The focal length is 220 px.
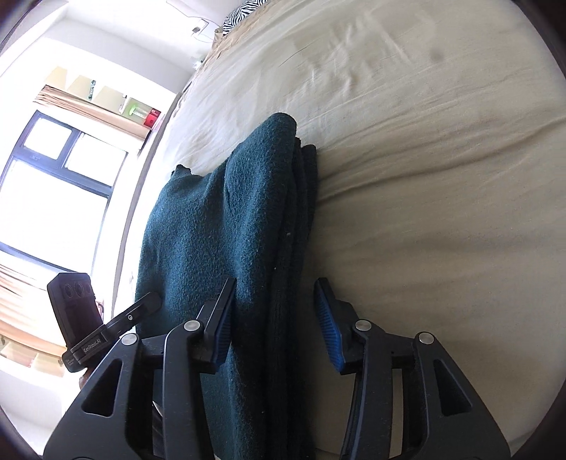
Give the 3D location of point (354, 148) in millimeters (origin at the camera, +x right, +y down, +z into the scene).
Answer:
(52, -55, 137)

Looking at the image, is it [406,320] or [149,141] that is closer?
[406,320]

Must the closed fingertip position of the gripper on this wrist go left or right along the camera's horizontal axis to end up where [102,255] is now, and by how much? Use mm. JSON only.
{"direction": "left", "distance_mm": 1718}

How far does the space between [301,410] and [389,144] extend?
17.3cm

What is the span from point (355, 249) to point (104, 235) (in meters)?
2.396

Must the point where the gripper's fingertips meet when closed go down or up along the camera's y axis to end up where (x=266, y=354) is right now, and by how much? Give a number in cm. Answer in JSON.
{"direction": "down", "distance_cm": 2.6}

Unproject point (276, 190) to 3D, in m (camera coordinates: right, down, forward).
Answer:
(-0.001, -0.021, 0.118)

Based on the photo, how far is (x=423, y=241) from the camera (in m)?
0.094

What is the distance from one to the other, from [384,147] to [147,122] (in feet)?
8.314

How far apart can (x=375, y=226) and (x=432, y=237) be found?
1.32 inches

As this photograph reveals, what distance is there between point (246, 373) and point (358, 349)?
5.7 cm

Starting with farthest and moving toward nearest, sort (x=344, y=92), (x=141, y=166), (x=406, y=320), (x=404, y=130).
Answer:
(x=141, y=166) > (x=344, y=92) > (x=404, y=130) > (x=406, y=320)

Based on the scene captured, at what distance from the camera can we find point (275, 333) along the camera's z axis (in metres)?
0.100

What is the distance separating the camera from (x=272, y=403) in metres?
0.087

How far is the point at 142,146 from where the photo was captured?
1924 millimetres

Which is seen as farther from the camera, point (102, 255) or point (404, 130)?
point (102, 255)

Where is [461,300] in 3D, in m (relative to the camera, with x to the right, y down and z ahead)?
(0.084, 0.033, 0.071)

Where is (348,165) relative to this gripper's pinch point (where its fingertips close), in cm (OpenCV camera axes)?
(4.5, -7.8, 0.7)

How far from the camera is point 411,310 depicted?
0.087 metres

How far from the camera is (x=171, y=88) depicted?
153.1 centimetres

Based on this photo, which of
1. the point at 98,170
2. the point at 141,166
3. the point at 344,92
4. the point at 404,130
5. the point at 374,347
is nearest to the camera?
the point at 374,347

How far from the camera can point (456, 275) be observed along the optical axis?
0.077 meters

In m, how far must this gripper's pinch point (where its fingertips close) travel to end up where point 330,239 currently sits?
0.043

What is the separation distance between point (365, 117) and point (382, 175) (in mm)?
53

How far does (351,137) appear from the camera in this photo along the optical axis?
5.55 inches

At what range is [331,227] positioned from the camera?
133mm

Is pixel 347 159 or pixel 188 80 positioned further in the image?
pixel 188 80
